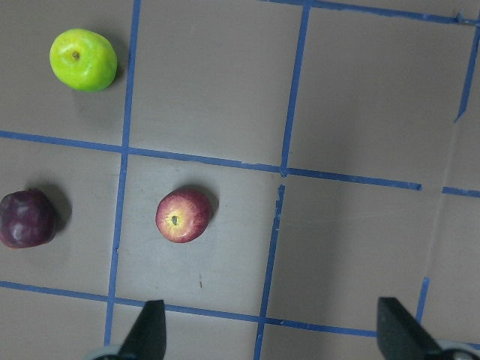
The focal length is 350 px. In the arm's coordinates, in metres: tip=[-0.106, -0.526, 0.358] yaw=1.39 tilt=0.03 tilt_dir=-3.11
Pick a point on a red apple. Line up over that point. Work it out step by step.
Red apple: pixel (183, 216)
Spot straight below the gripper: (254, 200)
Gap right in the picture ≈ -0.097 m
Gap up in the picture ≈ -0.013 m
Picture right, in the arm's axes = (cos(yaw), sin(yaw)) = (cos(1.39), sin(1.39)) = (0.180, 0.984)
Picture up, in the arm's axes = (-sin(yaw), cos(yaw)) = (-0.984, 0.180)
Move = gap right × picture right + gap up × picture up = -0.097 × (0.180, 0.984) + (-0.013) × (-0.984, 0.180) = (-0.005, -0.098) m
Target = tip + move = (-0.106, -0.526) + (-0.005, -0.098) = (-0.111, -0.624) m
Distance to move = √((-0.005)² + (-0.098)²) = 0.098 m
Lined up to begin with (within 0.02 m)? 0.098 ≥ 0.02, so no
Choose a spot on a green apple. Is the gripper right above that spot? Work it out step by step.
Green apple: pixel (83, 58)
Spot straight below the gripper: (254, 200)
Gap right in the picture ≈ -0.215 m
Gap up in the picture ≈ 0.194 m
Picture right, in the arm's axes = (cos(yaw), sin(yaw)) = (cos(1.39), sin(1.39)) = (0.180, 0.984)
Picture up, in the arm's axes = (-sin(yaw), cos(yaw)) = (-0.984, 0.180)
Move = gap right × picture right + gap up × picture up = -0.215 × (0.180, 0.984) + 0.194 × (-0.984, 0.180) = (-0.230, -0.177) m
Target = tip + move = (-0.106, -0.526) + (-0.230, -0.177) = (-0.336, -0.703) m
Distance to move = √((-0.230)² + (-0.177)²) = 0.290 m
Lined up (within 0.02 m)? 0.290 ≥ 0.02, so no
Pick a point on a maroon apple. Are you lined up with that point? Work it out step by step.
Maroon apple: pixel (26, 219)
Spot straight below the gripper: (254, 200)
Gap right in the picture ≈ -0.313 m
Gap up in the picture ≈ -0.013 m
Picture right, in the arm's axes = (cos(yaw), sin(yaw)) = (cos(1.39), sin(1.39)) = (0.180, 0.984)
Picture up, in the arm's axes = (-sin(yaw), cos(yaw)) = (-0.984, 0.180)
Move = gap right × picture right + gap up × picture up = -0.313 × (0.180, 0.984) + (-0.013) × (-0.984, 0.180) = (-0.044, -0.310) m
Target = tip + move = (-0.106, -0.526) + (-0.044, -0.310) = (-0.150, -0.836) m
Distance to move = √((-0.044)² + (-0.310)²) = 0.313 m
Lined up (within 0.02 m)? 0.313 ≥ 0.02, so no
